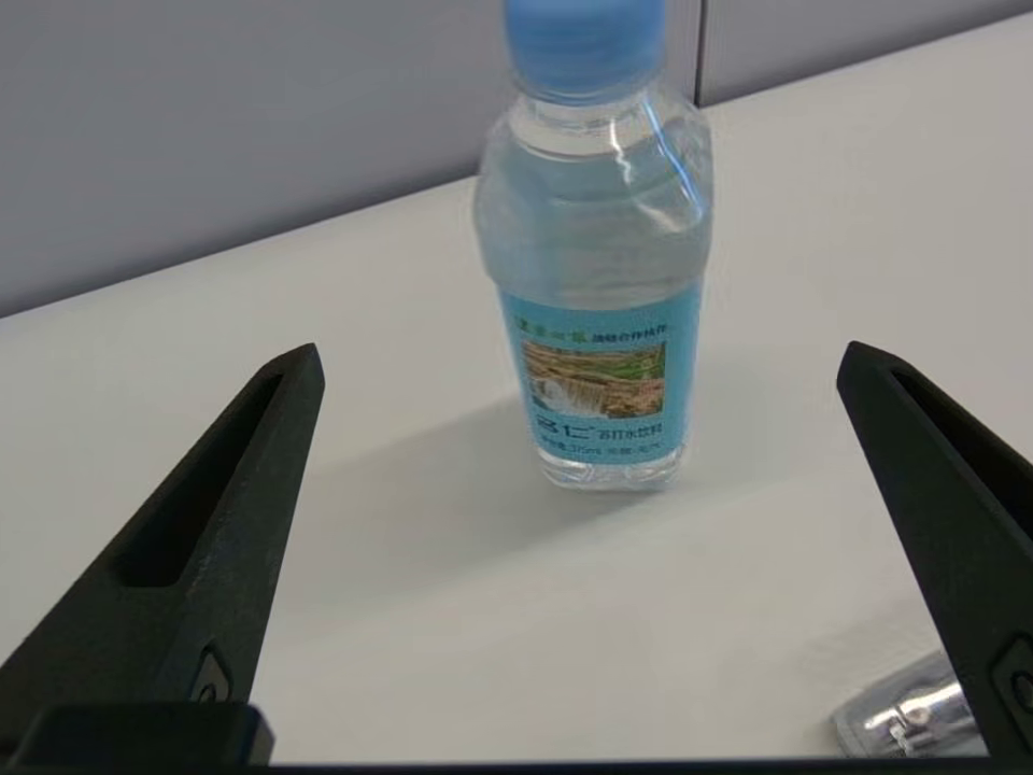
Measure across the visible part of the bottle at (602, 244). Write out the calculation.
Actual size ≈ 5.7 cm
Edges: (480, 244), (709, 244)
Size in pixels = 709 - 480 = 229 px
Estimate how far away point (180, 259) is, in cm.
37.3
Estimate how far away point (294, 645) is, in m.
0.243
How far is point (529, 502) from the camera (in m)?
0.265
